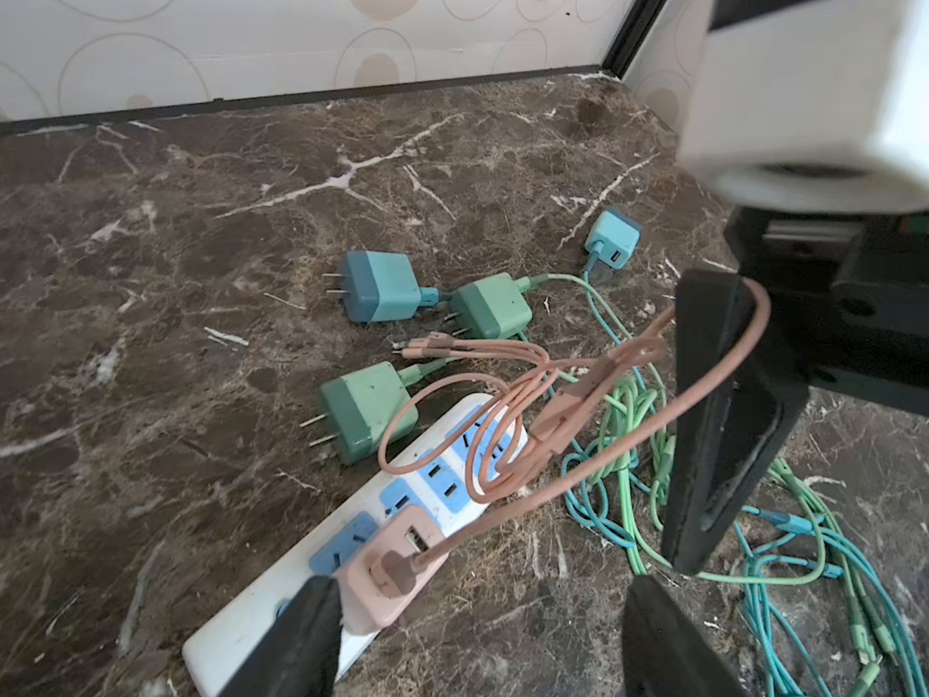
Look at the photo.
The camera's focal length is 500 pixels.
What is the lateral distance, with direction, from the gripper tips to the blue plug at (386, 296)?
=> Close to 5.7 cm left.
Suppose you drive the end effector forward by 10 cm. Would you still come up short of the blue plug at (386, 296)? Answer yes or no.
=> Yes.
